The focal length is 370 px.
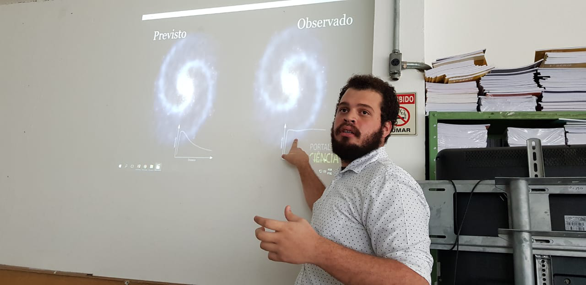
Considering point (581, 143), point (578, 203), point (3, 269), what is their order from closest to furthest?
point (578, 203) < point (581, 143) < point (3, 269)

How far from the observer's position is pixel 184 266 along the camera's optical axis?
1737 mm

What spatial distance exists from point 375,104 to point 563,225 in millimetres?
658

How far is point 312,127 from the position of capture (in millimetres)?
1716

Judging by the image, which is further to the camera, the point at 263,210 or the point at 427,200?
the point at 263,210

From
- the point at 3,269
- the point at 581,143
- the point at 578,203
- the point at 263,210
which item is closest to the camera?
the point at 578,203

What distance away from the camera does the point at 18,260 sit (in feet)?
6.65

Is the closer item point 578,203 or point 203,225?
point 578,203

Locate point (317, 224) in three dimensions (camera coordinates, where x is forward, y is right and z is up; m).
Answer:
(1.08, 0.07, -0.24)

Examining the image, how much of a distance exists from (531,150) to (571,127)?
319 mm

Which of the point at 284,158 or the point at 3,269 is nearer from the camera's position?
the point at 284,158

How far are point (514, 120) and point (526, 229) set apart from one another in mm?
477

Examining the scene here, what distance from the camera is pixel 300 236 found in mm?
828

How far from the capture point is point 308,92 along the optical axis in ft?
5.78

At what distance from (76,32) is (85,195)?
40.3 inches

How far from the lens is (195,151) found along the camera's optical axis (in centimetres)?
186

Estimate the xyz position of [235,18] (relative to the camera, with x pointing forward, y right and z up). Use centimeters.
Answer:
(198, -31, 66)

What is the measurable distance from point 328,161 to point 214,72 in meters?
0.77

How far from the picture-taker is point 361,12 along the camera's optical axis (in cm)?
178

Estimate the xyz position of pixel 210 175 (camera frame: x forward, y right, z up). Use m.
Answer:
(1.81, -0.40, -0.16)

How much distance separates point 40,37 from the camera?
7.73ft

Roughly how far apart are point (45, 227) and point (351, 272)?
1.90 metres

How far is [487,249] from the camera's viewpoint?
1.16m
